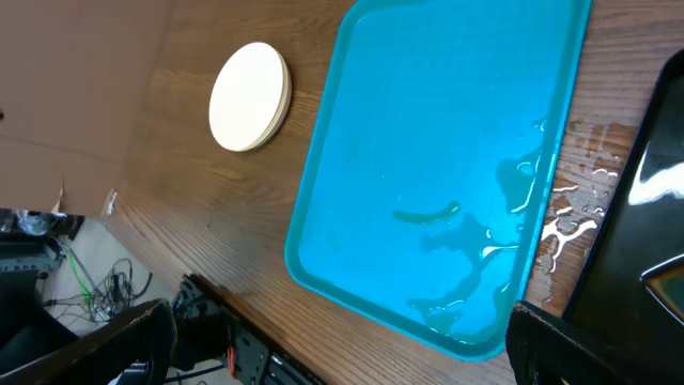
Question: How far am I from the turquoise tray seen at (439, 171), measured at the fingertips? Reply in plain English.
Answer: About 12.9 inches from the turquoise tray.

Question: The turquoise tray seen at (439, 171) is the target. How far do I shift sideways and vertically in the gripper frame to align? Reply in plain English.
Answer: Move 4.4 inches right and 2.9 inches down.

